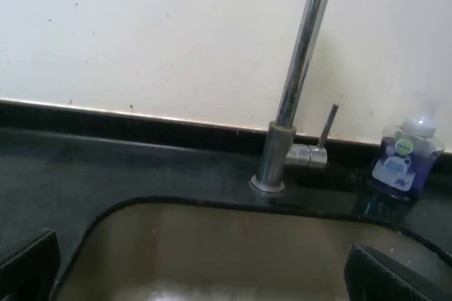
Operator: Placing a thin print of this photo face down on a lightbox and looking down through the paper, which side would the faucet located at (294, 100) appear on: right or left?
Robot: left
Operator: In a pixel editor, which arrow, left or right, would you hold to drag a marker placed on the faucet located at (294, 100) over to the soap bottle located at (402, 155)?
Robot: right
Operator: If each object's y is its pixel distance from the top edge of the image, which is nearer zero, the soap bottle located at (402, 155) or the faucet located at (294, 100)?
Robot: the faucet
